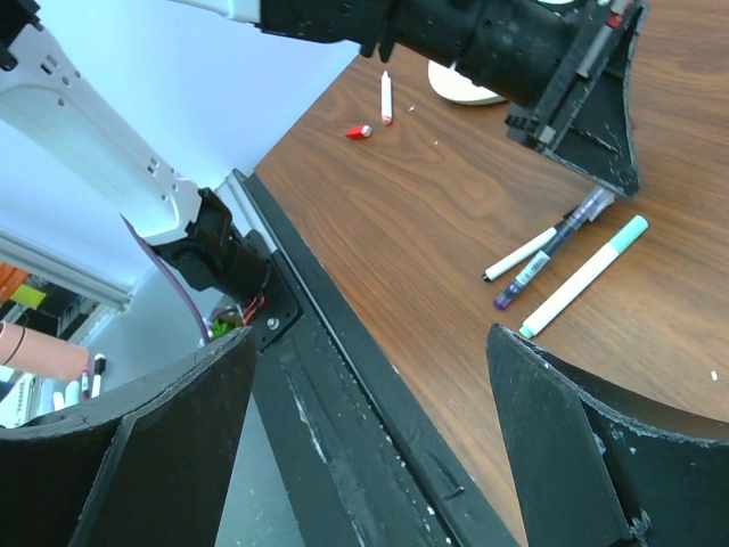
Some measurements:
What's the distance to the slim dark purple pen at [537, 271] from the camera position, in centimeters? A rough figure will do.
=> 36
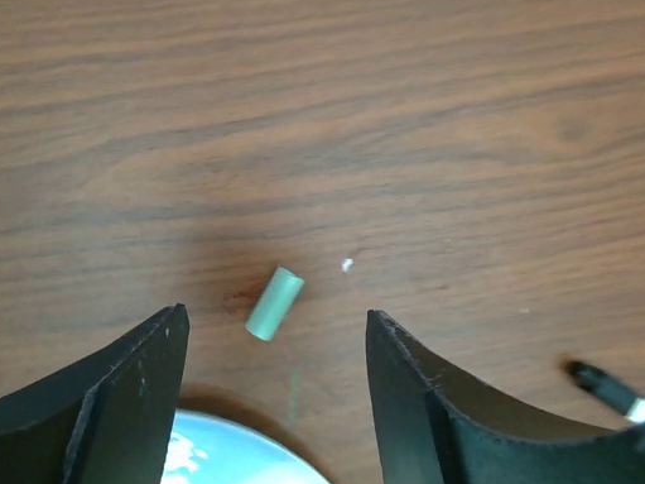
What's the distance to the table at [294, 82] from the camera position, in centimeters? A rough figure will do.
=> 21
